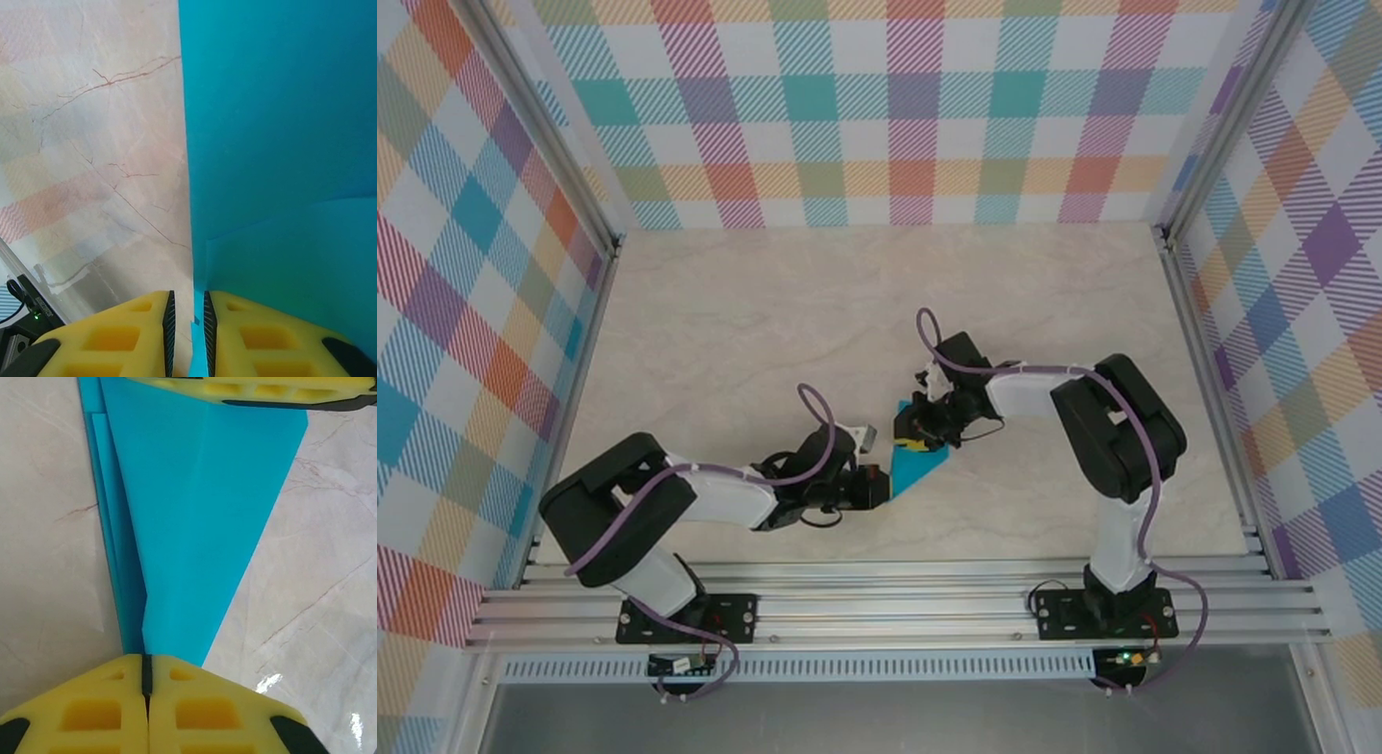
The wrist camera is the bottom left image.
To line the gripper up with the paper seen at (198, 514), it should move 1.5 cm right and 2.9 cm up.
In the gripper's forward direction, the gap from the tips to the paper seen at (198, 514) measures 3.4 cm.
